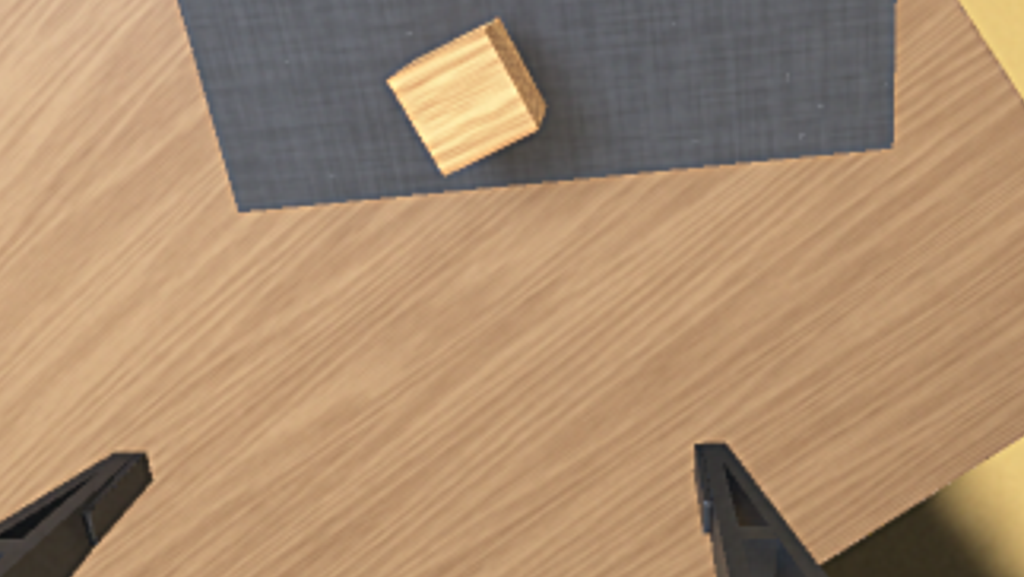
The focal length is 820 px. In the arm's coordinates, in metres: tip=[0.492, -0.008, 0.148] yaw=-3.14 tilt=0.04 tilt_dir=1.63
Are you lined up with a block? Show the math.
Block: at (470, 96)
Going straight down, the gripper lands at: (537, 134)
Error right in the picture ≈ -0.021 m
Error up in the picture ≈ 0.026 m
Picture right, in the arm's axes = (cos(yaw), sin(yaw)) = (cos(-3.14), sin(-3.14)) = (-1.000, -0.002)
Picture up, in the arm's axes = (-sin(yaw), cos(yaw)) = (0.002, -1.000)
Move = error right × picture right + error up × picture up = -0.021 × (-1.000, -0.002) + 0.026 × (0.002, -1.000) = (0.021, -0.026) m
Target = tip + move = (0.492, -0.008) + (0.021, -0.026) = (0.513, -0.034) m
Length of the move = √(0.021² + (-0.026)²) = 0.033 m
Lined up (within 0.02 m)? 0.033 ≥ 0.02, so no
